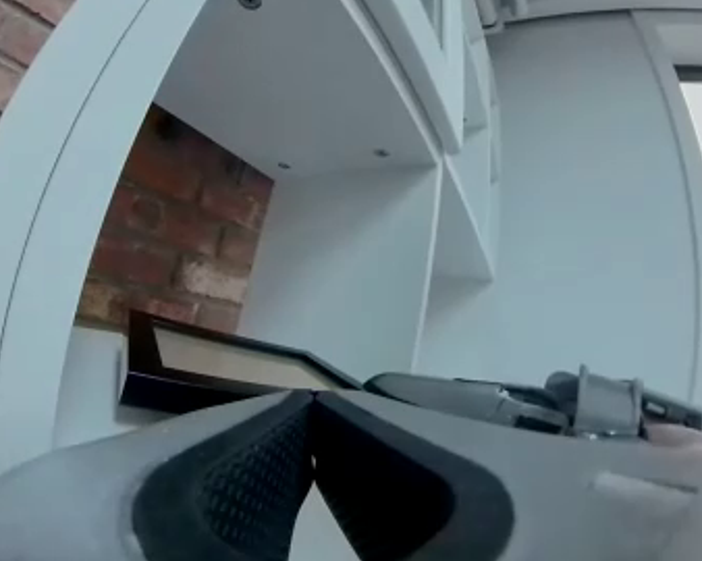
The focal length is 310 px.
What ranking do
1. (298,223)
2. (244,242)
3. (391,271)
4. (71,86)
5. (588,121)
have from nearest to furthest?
(71,86), (391,271), (298,223), (244,242), (588,121)

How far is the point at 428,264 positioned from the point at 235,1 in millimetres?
253

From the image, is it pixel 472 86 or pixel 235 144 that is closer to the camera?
pixel 235 144

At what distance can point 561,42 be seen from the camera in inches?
44.01

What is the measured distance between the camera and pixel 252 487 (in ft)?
0.24

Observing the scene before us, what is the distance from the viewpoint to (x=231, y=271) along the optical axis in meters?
0.46

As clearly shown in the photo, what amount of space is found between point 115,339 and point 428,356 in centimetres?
85.8

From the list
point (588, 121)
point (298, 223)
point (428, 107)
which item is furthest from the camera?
point (588, 121)

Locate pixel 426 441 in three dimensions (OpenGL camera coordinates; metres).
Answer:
(0.020, -0.041, -0.077)

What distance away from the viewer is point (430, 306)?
3.205 ft

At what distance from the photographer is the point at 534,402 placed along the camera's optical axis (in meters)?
0.16

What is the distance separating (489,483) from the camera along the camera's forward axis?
0.197ft

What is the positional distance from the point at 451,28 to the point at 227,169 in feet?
1.16

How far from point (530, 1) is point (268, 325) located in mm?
1876

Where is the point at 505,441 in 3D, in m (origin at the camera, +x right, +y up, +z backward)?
(0.041, -0.042, -0.076)

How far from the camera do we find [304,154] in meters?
0.32

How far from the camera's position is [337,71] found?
0.620 feet

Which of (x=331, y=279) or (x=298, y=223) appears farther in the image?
(x=298, y=223)

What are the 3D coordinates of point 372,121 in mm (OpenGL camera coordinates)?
(21, 132, -243)

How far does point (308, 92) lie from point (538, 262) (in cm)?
97.5

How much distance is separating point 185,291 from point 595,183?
1.33 meters

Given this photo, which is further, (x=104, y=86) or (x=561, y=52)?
(x=561, y=52)

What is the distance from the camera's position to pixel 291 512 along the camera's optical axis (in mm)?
96
